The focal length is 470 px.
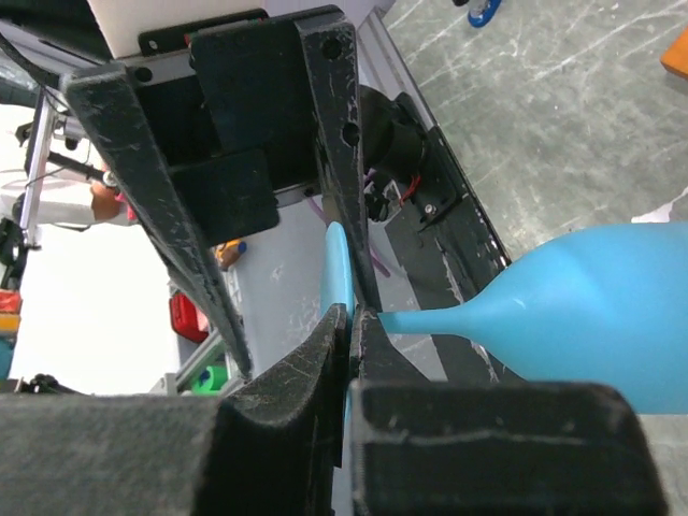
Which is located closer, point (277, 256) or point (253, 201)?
point (253, 201)

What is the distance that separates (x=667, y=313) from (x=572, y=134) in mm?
324

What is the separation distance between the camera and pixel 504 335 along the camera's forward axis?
0.172 metres

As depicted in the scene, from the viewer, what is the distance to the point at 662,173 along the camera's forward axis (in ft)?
1.183

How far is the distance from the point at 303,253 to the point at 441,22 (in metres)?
0.387

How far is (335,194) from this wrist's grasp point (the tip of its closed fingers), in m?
0.061

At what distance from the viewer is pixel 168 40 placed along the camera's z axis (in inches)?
6.78

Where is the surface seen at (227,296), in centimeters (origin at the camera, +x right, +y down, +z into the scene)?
(-4.5, 1.5, 18.6)

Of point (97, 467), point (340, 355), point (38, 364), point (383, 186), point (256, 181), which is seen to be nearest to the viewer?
point (97, 467)

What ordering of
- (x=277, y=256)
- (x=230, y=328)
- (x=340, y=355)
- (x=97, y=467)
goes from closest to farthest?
1. (x=97, y=467)
2. (x=340, y=355)
3. (x=230, y=328)
4. (x=277, y=256)

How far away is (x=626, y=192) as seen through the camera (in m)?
0.380

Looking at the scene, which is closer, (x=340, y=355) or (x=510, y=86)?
(x=340, y=355)

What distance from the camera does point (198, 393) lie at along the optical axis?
930mm

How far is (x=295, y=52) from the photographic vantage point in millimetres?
179

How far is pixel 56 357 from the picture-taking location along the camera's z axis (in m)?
2.416

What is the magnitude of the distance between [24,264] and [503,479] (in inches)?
126.99

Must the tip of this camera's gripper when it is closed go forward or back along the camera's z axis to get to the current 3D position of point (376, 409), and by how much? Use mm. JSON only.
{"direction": "back", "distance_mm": 117}

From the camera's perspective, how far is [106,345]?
2562 millimetres

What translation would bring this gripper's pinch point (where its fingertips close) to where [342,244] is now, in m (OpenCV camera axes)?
(-0.004, -0.023, 0.024)

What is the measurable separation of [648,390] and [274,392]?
147 millimetres

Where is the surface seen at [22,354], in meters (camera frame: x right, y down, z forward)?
(-1.563, 0.468, 2.351)

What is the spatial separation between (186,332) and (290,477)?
2640mm

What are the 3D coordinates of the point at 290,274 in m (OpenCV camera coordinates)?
(-0.085, 0.027, 0.766)

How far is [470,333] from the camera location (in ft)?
0.583

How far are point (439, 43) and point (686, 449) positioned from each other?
0.517 m

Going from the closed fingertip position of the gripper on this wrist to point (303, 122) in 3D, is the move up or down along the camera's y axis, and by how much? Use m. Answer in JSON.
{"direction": "up", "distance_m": 0.075}

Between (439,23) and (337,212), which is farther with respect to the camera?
(439,23)
